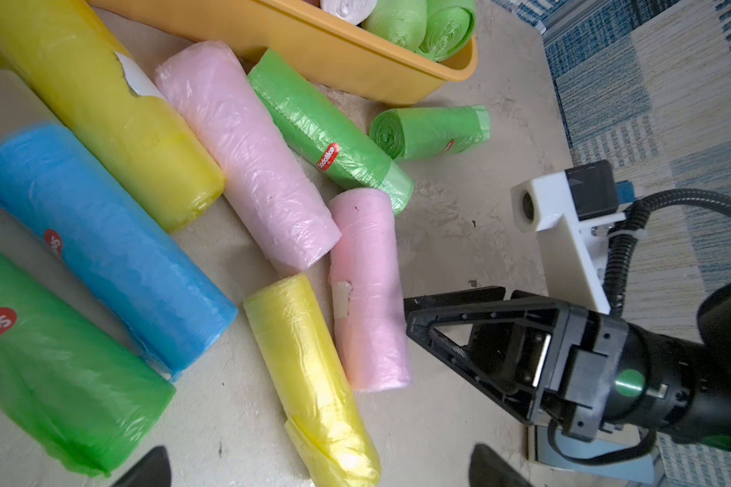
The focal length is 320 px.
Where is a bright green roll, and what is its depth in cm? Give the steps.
Position in the image: (322, 135)
Opposite edges: (252, 69), (402, 210)
Apparent size = sqrt((402 - 252)^2 + (210 - 69)^2) = 206 px
Actual size: about 14.2 cm
Distance = focal length * actual size / apparent size = 320 * 14.2 / 206 = 22.1 cm
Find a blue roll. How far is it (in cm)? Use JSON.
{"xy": [40, 173], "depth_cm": 13.6}
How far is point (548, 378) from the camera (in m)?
0.174
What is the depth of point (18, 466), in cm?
14.6
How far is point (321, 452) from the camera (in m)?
0.185
